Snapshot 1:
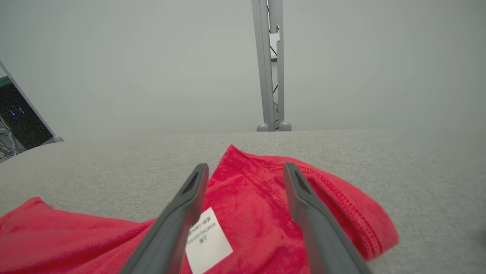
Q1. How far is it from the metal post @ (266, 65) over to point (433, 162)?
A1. About 43.1 centimeters.

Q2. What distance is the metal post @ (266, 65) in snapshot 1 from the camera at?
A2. Approximately 51.9 centimeters.

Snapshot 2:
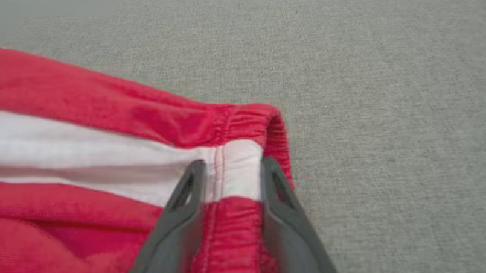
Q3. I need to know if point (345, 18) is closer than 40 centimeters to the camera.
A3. Yes.

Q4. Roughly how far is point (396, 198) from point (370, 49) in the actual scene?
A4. My estimate is 10.3 centimeters.

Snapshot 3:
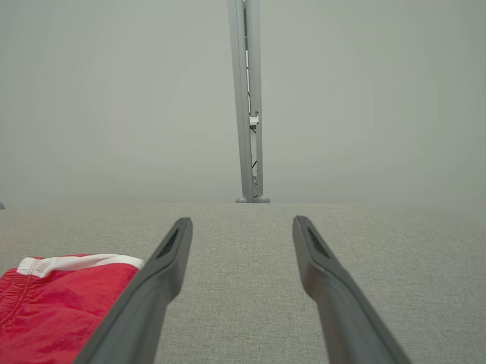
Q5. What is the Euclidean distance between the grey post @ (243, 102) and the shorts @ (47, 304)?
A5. Somewhere around 61.3 centimeters.

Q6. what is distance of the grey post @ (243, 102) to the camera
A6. Somewhere near 70.5 centimeters.

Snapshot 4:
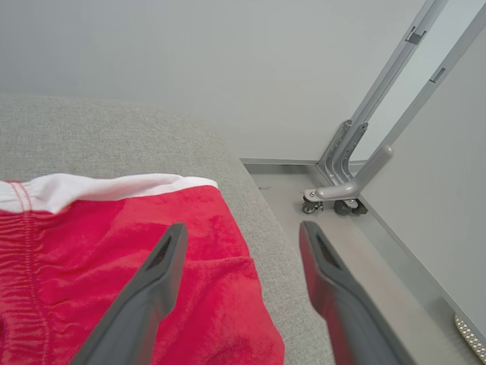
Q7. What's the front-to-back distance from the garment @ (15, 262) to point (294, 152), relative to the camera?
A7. Point (294, 152) is farther by 76.6 centimeters.

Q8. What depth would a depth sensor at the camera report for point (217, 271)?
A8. I'd say 13.1 centimeters.

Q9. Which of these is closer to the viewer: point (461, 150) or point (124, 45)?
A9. Pretty sure it's point (124, 45).

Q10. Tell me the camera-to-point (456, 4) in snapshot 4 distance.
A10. Somewhere near 65.8 centimeters.

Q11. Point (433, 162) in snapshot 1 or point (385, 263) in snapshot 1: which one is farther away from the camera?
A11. Point (433, 162) in snapshot 1, I'd say.

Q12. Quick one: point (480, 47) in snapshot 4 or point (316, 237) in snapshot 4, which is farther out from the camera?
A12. Point (480, 47) in snapshot 4 is farther.

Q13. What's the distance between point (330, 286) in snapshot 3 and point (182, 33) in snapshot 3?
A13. I'd say 73.2 centimeters.

